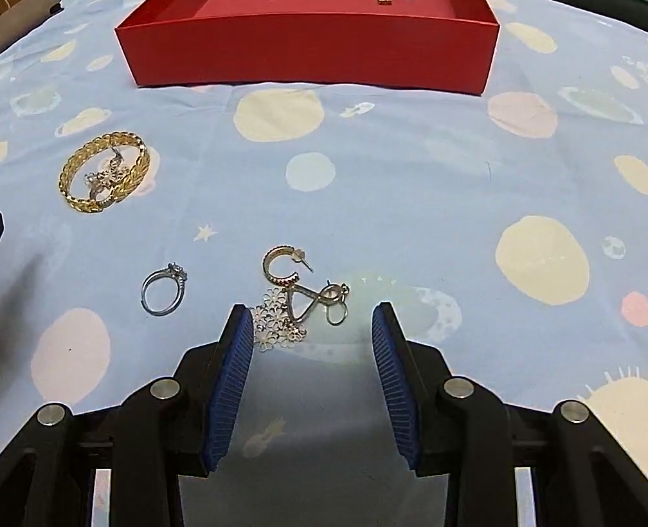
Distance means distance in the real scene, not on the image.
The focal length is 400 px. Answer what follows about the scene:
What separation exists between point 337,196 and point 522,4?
0.307 meters

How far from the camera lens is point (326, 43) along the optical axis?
0.673 feet

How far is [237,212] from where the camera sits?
0.183m

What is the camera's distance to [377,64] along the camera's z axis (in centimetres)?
21.3

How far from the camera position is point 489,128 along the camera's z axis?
0.203 meters

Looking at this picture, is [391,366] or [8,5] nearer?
[391,366]

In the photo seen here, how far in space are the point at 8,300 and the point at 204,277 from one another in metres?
0.116

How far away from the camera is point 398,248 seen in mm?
168

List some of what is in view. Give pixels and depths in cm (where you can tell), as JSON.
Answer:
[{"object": "gold bangle", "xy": [106, 173]}, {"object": "silver ring", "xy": [163, 289]}, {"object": "red tray", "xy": [303, 60], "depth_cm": 21.6}]

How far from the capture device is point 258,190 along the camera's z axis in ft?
0.618

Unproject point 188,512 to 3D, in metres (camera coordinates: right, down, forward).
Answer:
(-0.047, 0.092, 0.117)

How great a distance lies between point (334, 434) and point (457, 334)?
0.060 m

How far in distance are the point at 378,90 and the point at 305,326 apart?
152 mm

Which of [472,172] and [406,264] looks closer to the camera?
[406,264]

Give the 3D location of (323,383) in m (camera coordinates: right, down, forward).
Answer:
(0.000, 0.044, 0.142)

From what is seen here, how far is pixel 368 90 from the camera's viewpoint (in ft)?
0.731

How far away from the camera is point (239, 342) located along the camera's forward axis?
0.356 ft

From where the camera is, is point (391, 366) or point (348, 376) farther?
point (348, 376)
